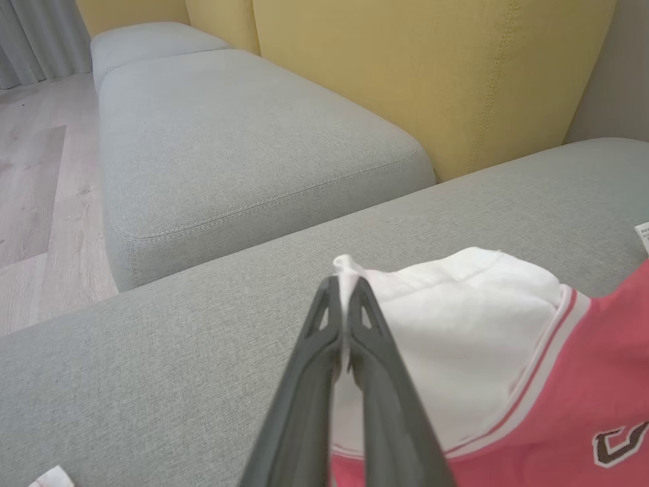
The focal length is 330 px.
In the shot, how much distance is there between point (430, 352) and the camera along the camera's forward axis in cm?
12.0

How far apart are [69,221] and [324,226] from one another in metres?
1.08

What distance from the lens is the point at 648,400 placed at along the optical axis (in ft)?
0.55

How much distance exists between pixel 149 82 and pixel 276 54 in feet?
1.57

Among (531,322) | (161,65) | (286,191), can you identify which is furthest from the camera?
(161,65)

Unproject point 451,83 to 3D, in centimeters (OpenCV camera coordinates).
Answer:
(22.2, -28.1, 57.4)

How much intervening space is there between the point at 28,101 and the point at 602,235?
3141mm

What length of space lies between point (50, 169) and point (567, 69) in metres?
1.78

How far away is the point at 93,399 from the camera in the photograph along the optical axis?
0.23 m

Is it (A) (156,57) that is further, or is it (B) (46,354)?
(A) (156,57)

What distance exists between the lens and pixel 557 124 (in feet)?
2.11

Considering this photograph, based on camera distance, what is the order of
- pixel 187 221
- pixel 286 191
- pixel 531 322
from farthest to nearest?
pixel 286 191
pixel 187 221
pixel 531 322

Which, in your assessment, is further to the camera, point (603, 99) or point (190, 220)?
point (603, 99)

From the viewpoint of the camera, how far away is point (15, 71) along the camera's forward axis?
2.60 meters

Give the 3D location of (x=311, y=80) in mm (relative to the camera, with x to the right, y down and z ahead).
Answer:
(-36, -495, 1025)

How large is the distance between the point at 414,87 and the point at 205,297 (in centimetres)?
57.3

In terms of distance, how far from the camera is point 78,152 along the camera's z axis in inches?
60.11

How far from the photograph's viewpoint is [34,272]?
0.92 m

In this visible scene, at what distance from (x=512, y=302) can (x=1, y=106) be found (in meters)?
3.18

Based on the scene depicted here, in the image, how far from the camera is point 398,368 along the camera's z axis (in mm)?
69

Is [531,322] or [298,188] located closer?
[531,322]

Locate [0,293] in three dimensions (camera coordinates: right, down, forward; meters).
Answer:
(-0.841, 0.131, 0.862)

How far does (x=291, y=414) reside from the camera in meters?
0.06
